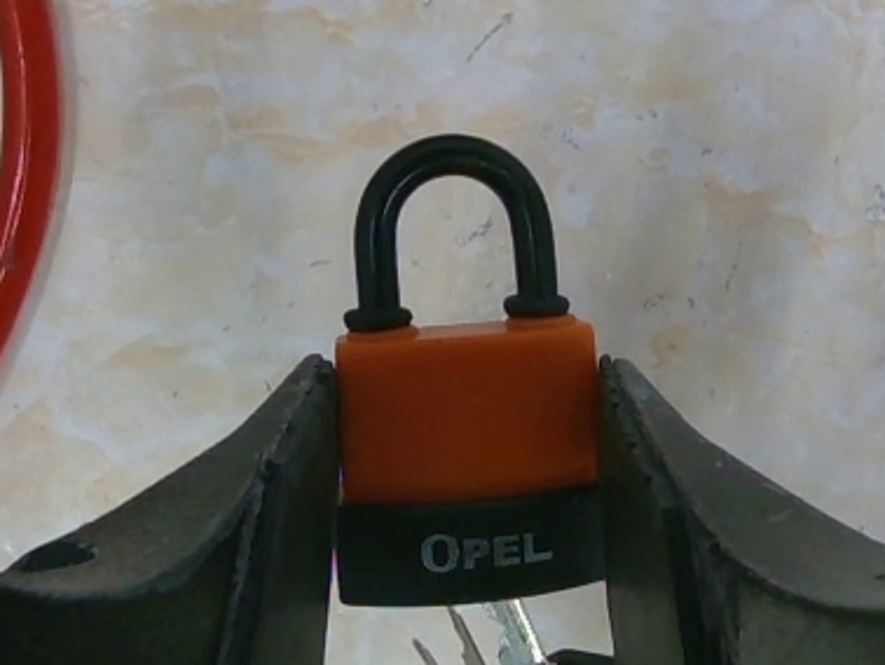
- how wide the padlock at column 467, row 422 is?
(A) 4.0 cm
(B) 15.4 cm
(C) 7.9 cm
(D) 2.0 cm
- A
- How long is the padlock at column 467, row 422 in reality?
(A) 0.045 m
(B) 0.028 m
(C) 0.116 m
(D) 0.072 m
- D
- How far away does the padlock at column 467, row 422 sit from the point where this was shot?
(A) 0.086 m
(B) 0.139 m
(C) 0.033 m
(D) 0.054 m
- B
